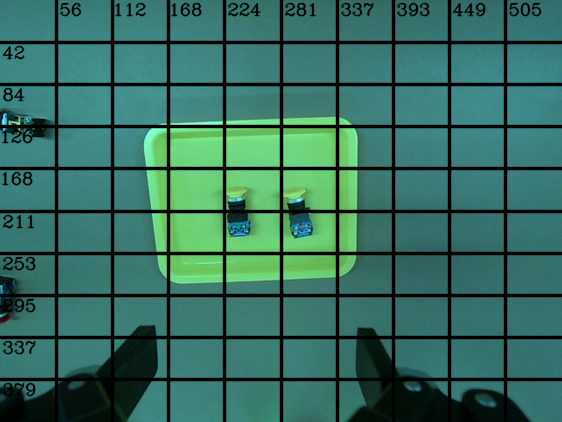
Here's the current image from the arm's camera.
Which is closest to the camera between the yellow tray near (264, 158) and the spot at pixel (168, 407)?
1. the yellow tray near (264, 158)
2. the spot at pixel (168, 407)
1
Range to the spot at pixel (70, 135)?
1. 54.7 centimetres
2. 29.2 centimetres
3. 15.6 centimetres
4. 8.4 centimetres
1
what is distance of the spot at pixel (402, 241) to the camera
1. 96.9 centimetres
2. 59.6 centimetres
2
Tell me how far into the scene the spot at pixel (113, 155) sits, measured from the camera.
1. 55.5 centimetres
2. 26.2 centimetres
1
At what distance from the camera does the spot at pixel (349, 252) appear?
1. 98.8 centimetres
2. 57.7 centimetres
2
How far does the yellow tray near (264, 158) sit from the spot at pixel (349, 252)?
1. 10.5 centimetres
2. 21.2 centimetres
2
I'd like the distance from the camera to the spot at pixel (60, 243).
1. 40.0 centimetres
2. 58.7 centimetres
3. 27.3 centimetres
2
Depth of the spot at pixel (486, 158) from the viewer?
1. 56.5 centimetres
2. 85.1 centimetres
1
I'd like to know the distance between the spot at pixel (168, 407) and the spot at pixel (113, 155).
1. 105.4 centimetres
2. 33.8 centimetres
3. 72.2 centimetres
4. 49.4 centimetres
4
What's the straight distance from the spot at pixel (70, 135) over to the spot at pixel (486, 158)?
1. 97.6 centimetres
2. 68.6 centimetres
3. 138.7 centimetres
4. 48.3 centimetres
2
